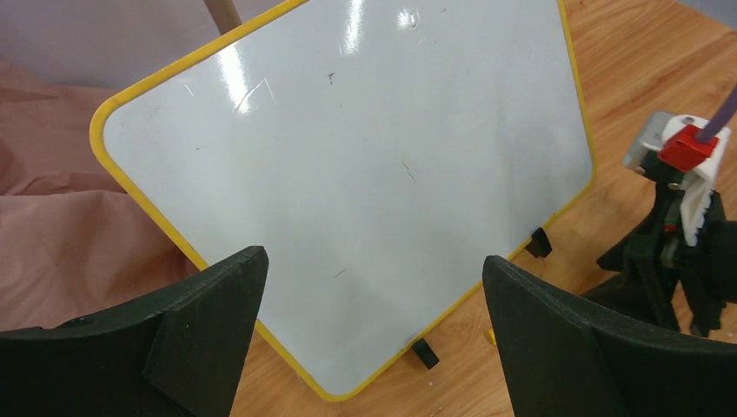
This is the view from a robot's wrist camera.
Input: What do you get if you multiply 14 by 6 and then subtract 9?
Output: Seventy-five
Input: Which of these two is further from the camera: the pink cloth at (52, 234), the surface at (627, 197)? Format: JSON
Output: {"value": "surface at (627, 197)"}
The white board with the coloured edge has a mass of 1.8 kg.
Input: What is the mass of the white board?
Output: The white board has a mass of 1.8 kg.
Input: Where along the depth axis is the surface at (507, 24), counting from the camera? [mm] Format: JSON
Output: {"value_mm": 289}
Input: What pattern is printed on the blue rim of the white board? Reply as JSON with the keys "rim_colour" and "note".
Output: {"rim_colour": "yellow", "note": "The rim is not blue, and it is plain with no printed pattern."}
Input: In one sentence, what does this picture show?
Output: It shows a robot gripper's view of a shiny, yellow-edged white panel resting on a wood-look surface, with some fabric and a piece of machinery nearby.
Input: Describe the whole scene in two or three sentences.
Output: A glossy white board with a yellow rim and rounded corners lies at an angle on a wooden surface. Two black gripper fingers reach in from the bottom of the view, and a dusty pink cloth is bunched up on the left. On the right is part of a black, white and red mechanical device.
